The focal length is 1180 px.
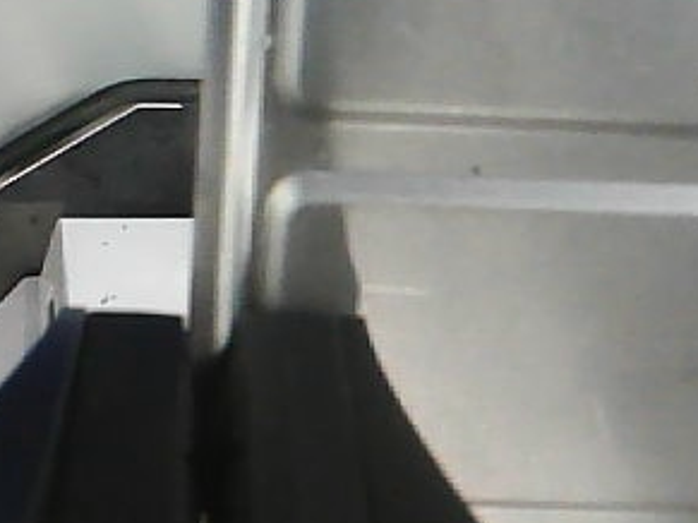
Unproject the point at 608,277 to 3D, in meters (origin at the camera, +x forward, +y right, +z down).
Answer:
(0.147, 0.030, 0.002)

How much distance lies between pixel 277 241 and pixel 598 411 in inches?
1.92

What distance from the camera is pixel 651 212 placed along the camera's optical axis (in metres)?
0.144

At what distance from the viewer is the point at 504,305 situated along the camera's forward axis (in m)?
0.147

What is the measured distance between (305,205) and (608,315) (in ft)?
0.134

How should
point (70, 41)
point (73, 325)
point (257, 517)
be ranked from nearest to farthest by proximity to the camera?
1. point (257, 517)
2. point (73, 325)
3. point (70, 41)

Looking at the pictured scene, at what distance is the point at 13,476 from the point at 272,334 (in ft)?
0.100

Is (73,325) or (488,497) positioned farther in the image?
(488,497)

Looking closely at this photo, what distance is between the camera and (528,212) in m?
0.142

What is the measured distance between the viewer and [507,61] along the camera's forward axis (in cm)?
13.6

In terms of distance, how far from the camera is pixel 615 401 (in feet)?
0.507

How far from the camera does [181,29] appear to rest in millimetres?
985

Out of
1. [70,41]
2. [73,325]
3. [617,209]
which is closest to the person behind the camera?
[73,325]

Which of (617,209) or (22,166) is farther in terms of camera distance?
(22,166)

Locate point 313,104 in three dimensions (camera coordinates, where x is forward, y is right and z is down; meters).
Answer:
(0.131, -0.004, -0.017)

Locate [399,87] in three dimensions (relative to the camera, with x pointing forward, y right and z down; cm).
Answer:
(13.4, 0.6, -1.9)

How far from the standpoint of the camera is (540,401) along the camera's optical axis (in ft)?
0.503

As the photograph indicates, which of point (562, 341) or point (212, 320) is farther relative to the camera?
point (562, 341)

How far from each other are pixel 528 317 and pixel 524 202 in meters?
0.015

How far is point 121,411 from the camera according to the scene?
0.102 metres

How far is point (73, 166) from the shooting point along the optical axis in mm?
963

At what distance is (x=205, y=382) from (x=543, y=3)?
57 millimetres
